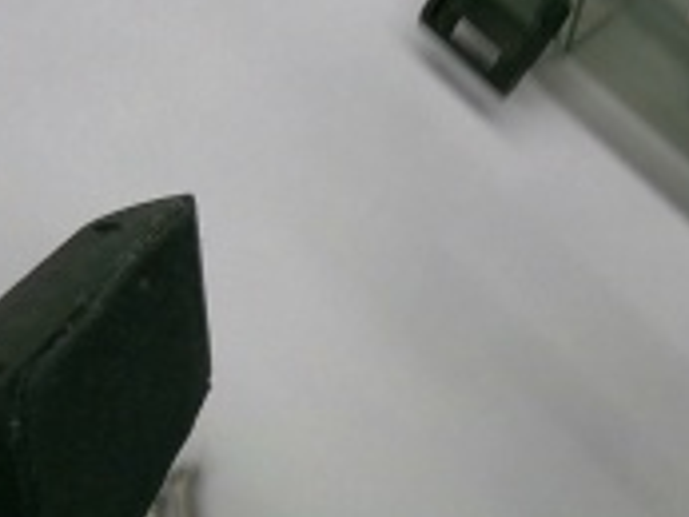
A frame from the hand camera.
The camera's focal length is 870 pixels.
The z-distance from the camera to the black latch at pixel (491, 9) is 17.8 centimeters.
From the look of it, point (527, 172) is 18.5 centimeters from the camera.
Point (579, 180) lies at roughly 18.3 centimeters from the camera.
Point (129, 463) sits 7.9 centimeters from the camera.
Straight-line distance, point (129, 463) to the black latch at pixel (491, 9): 13.1 centimeters.
Point (185, 188) and point (527, 172) are 7.3 centimeters apart.
The photo places point (185, 188) at a depth of 19.0 centimeters.
